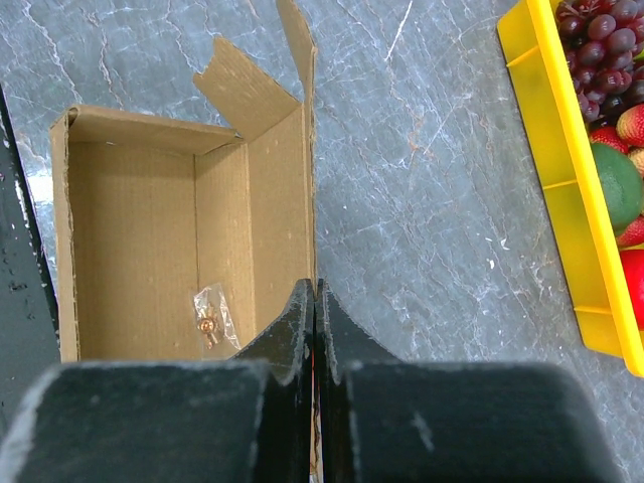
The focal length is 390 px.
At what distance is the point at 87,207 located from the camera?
0.235 meters

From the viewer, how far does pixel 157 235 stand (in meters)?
0.257

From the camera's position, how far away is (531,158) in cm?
39.2

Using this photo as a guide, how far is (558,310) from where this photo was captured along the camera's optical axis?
392 millimetres

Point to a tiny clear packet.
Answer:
[209,317]

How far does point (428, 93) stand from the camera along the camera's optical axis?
14.13 inches

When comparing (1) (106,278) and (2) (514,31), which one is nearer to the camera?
(1) (106,278)

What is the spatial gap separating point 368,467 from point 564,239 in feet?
1.387

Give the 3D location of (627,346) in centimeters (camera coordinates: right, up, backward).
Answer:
(26.7, -9.1, -33.9)

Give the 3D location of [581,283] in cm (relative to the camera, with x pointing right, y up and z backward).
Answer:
(25.2, -4.0, -37.6)

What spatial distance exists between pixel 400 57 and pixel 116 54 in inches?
9.18

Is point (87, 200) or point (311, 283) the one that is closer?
point (311, 283)

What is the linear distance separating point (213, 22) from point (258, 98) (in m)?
0.159

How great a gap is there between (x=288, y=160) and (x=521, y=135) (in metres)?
0.304

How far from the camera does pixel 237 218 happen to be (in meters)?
0.257

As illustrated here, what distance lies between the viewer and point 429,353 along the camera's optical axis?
343 millimetres

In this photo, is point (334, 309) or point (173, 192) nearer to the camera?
point (334, 309)

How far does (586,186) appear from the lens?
0.333 metres
